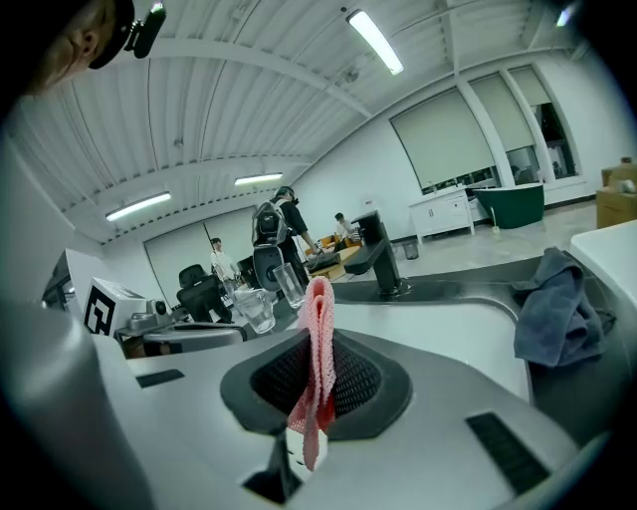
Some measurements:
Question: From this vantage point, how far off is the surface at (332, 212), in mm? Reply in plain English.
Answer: The z-distance from the camera to the surface at (332, 212) is 4132 millimeters.

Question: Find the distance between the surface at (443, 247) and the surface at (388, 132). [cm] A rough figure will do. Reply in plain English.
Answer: The straight-line distance between the surface at (443, 247) and the surface at (388, 132) is 253 centimeters.

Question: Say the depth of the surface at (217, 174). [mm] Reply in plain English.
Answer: The surface at (217, 174) appears at a camera distance of 2598 millimeters.

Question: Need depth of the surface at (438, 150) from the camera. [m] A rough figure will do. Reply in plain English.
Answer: Measured from the camera, the surface at (438, 150) is 2.07 meters away.

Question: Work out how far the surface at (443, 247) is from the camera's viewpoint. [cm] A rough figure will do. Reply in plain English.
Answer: Looking through the camera, the surface at (443, 247) is about 196 centimeters away.

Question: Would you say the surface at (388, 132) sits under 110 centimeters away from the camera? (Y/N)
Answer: N

